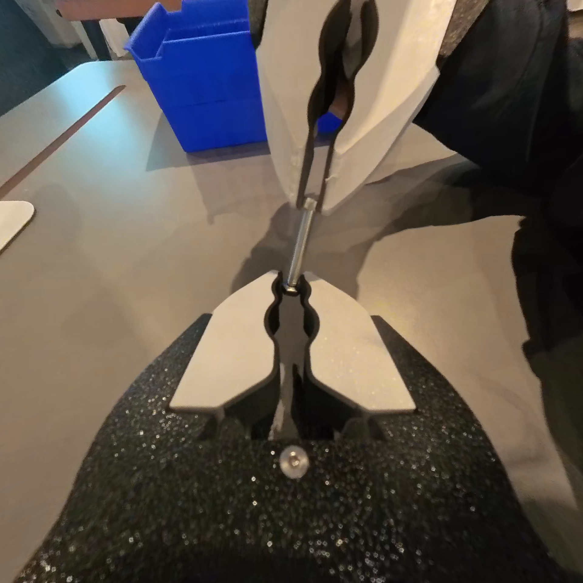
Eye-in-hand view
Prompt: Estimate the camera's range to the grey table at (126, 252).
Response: About 8.9 in from the camera.

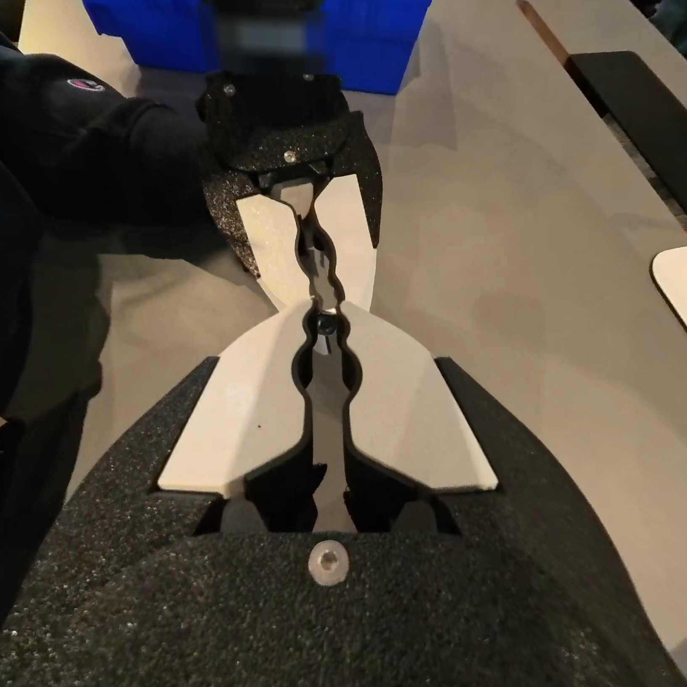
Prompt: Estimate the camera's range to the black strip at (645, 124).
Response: About 14.7 in from the camera.

